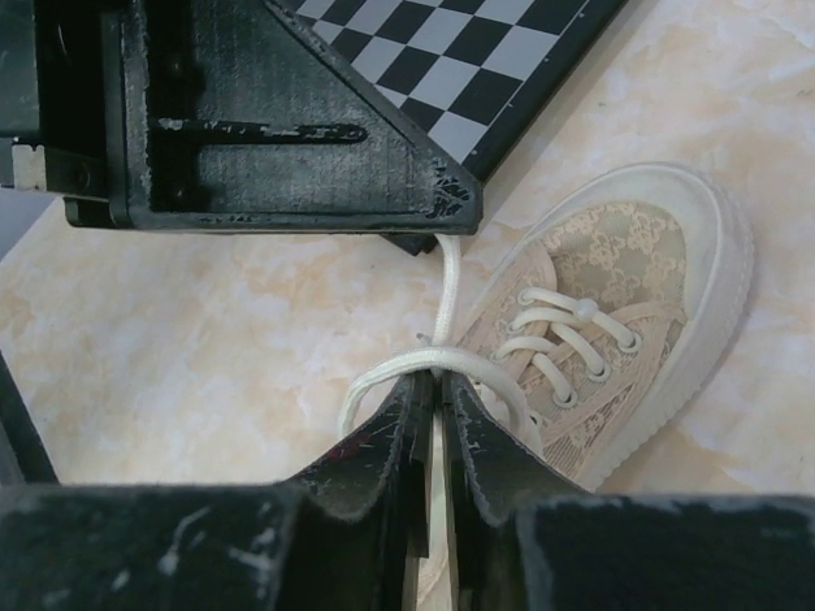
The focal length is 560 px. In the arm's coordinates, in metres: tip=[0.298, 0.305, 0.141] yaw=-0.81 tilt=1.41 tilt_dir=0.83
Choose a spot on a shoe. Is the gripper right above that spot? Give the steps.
Shoe: at (589, 350)
Going straight down, the gripper lands at: (554, 480)
Gap right in the picture ≈ 0.031 m
Gap up in the picture ≈ 0.033 m
Picture right, in the arm's axes = (cos(yaw), sin(yaw)) = (cos(-0.81), sin(-0.81)) = (0.689, -0.724)
Picture up, in the arm's axes = (-sin(yaw), cos(yaw)) = (0.724, 0.689)
Move = gap right * picture right + gap up * picture up = 0.031 * (0.689, -0.724) + 0.033 * (0.724, 0.689) = (0.045, 0.000) m
Target = tip + move = (0.298, 0.305) + (0.045, 0.000) = (0.343, 0.305) m
Length of the move = sqrt(0.045^2 + 0.000^2) = 0.045 m
Lined up (within 0.02 m)? 0.045 >= 0.02, so no
